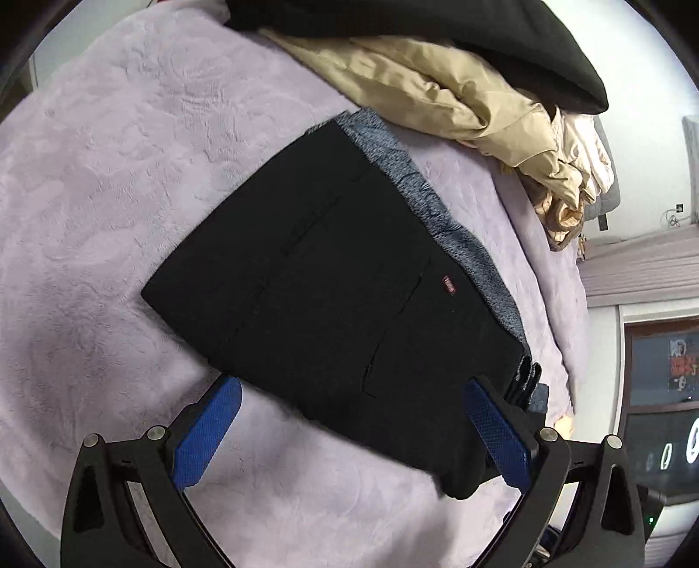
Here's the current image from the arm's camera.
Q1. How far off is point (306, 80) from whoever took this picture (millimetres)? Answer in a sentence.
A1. It's roughly 130 mm from the lens.

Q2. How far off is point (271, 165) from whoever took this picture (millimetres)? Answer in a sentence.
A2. It's roughly 104 mm from the lens.

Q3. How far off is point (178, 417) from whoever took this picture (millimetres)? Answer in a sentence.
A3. It's roughly 68 mm from the lens.

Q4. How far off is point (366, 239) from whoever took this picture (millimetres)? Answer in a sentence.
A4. It's roughly 131 mm from the lens.

